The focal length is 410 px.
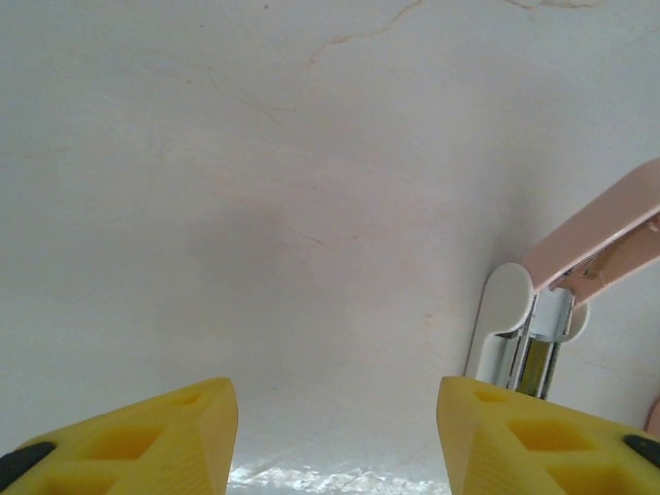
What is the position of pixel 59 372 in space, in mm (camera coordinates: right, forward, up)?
(-87, 129, -40)

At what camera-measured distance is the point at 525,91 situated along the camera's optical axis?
164 mm

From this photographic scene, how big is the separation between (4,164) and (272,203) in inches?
3.29

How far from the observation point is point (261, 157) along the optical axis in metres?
0.142

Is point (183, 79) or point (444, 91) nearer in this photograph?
point (183, 79)

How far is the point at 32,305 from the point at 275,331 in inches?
3.05

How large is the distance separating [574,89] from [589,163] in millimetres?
32

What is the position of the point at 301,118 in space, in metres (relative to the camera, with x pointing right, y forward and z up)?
(-0.010, 0.144, 0.046)

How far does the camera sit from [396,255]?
0.153 m

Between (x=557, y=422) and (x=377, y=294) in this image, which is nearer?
(x=557, y=422)

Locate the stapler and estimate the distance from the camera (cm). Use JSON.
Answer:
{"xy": [516, 308], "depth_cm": 14.1}

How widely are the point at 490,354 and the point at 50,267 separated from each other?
156 mm

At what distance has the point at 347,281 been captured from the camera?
149 mm

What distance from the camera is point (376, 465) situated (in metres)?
0.153

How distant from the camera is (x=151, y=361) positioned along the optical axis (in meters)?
0.135

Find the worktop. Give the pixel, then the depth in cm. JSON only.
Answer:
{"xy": [258, 206], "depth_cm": 14.2}

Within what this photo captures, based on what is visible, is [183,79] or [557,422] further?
[183,79]

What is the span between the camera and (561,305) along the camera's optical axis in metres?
0.145

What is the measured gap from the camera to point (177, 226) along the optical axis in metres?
0.136
